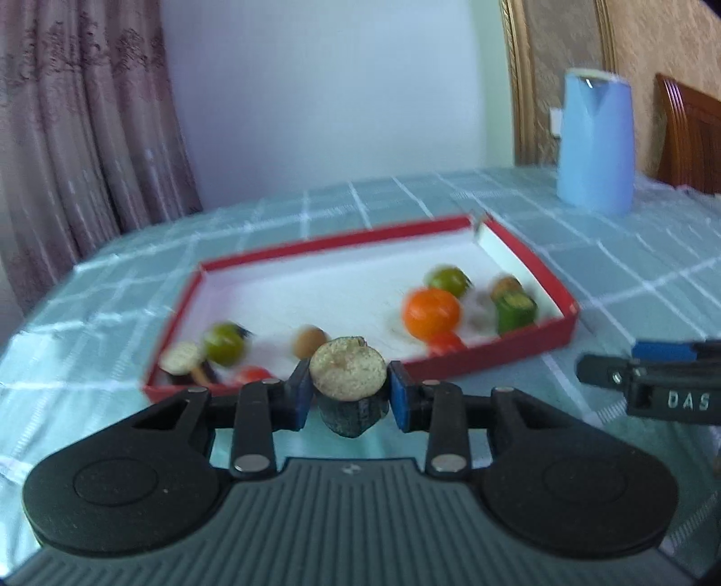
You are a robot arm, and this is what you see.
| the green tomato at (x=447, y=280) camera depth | 26.3 cm. |
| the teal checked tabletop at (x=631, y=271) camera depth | 27.9 cm. |
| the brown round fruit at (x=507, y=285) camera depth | 25.2 cm. |
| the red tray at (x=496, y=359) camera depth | 20.1 cm. |
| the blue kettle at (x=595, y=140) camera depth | 38.3 cm. |
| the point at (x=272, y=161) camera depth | 116.3 cm. |
